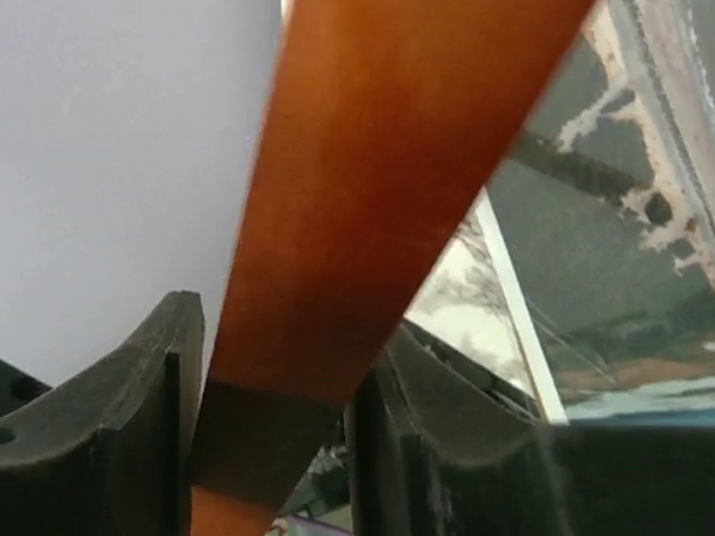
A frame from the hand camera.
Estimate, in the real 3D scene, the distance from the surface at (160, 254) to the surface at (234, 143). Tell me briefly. The distance is about 5.7 inches.
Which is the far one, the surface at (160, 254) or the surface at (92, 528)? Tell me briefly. The surface at (160, 254) is more distant.
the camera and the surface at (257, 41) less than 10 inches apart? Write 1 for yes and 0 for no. 0
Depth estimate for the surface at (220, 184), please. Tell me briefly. The depth is 28.4 inches.
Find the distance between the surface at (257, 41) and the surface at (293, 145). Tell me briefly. Somewhere around 26.5 inches.
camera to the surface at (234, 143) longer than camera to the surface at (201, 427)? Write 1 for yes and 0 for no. 1
